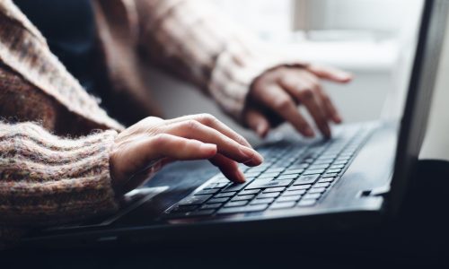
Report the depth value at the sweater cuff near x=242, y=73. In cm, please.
99.3cm
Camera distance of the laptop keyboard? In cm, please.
66.8cm
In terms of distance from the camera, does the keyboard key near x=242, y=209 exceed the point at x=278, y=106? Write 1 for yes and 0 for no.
0
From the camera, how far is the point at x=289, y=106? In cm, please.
94.1cm
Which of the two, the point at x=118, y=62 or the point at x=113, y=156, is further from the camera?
the point at x=118, y=62
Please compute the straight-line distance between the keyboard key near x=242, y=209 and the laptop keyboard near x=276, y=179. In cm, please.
9.0cm
